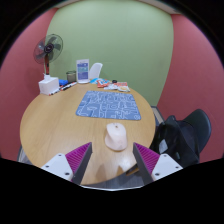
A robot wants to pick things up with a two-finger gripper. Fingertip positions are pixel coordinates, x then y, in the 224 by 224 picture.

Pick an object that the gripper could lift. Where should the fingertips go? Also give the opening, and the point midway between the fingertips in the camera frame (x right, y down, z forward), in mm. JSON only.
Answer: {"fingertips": [[103, 138], [128, 135]], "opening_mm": 87, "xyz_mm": [14, 86, 285]}

